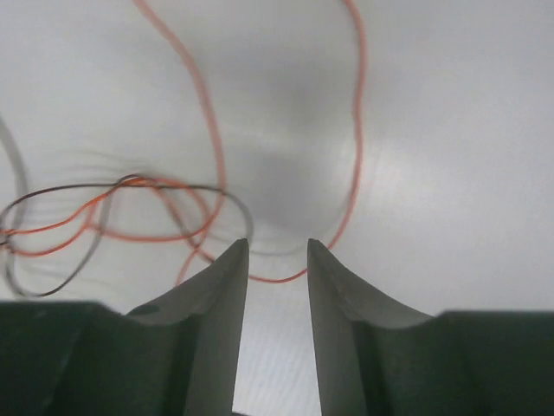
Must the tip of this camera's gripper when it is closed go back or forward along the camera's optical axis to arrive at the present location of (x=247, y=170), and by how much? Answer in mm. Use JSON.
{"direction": "forward", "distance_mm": 58}

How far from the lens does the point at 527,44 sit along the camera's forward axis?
183 millimetres

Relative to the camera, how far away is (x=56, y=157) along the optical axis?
8.42 inches

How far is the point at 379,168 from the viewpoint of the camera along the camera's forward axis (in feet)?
0.662

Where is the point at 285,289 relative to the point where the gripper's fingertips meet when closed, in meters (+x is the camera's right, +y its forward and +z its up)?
(0.006, 0.073, -0.033)

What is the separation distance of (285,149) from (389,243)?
88mm

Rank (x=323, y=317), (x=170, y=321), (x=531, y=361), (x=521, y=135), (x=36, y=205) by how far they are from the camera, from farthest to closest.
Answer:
(x=36, y=205), (x=521, y=135), (x=323, y=317), (x=170, y=321), (x=531, y=361)

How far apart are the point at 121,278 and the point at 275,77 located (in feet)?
0.543

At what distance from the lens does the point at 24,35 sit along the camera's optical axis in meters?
0.200

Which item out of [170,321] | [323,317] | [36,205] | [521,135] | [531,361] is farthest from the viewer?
[36,205]

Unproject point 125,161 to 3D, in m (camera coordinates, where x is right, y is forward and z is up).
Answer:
(-0.096, 0.211, 0.032)

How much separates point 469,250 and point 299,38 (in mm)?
163

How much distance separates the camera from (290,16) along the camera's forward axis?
0.188 m

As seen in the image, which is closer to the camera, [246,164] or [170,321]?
[170,321]

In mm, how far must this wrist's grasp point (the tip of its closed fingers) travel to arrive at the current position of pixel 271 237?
66

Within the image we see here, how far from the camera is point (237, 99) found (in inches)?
7.83

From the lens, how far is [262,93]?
0.197 m

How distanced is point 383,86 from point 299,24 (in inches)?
2.31

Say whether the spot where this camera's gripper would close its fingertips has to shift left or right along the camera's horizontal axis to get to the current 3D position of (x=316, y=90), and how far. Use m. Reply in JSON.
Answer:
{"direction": "right", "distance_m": 0.024}

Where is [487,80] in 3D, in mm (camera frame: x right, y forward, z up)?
(118, 188, 74)

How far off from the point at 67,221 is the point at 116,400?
0.219 meters

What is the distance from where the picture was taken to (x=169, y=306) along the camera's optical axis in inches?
3.12

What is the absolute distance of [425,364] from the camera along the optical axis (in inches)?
1.54

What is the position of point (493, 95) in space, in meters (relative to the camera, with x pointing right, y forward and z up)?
(0.122, 0.189, 0.066)

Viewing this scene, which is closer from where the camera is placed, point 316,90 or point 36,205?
point 316,90

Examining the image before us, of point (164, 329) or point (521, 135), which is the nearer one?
point (164, 329)

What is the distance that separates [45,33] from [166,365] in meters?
0.230
